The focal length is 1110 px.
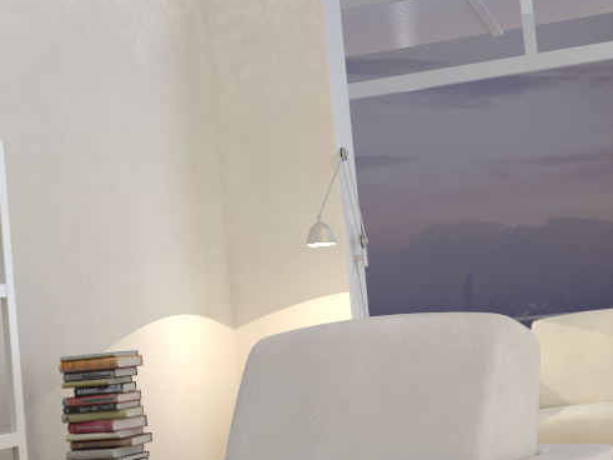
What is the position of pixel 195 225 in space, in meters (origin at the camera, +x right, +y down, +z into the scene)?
(-0.60, -0.02, 6.02)

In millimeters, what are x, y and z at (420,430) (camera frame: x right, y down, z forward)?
(204, 360, 1969)

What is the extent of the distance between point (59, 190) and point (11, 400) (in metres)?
1.46

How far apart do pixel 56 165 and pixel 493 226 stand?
970 centimetres

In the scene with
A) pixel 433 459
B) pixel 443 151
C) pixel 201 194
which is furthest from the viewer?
pixel 443 151

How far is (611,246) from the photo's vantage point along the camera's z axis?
1444 cm

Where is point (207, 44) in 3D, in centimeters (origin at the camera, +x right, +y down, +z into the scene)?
(-57, -107, 650)

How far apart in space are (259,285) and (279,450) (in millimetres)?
4148

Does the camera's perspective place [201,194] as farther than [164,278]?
Yes

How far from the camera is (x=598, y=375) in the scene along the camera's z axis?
5632 millimetres

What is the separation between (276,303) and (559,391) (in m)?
1.65

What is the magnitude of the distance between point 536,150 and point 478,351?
495 inches

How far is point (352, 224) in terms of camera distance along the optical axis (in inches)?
250

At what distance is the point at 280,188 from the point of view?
630 cm

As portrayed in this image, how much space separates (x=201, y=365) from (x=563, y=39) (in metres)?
10.6

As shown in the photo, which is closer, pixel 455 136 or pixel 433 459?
pixel 433 459

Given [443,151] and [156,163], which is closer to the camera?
[156,163]

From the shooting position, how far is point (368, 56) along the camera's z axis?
13999 mm

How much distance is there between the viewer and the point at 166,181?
18.9ft

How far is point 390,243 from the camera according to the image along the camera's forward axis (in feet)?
43.7

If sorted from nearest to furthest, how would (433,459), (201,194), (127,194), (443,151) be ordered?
(433,459), (127,194), (201,194), (443,151)

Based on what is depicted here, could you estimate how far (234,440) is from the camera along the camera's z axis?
2258 mm

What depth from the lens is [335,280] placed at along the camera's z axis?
6155mm
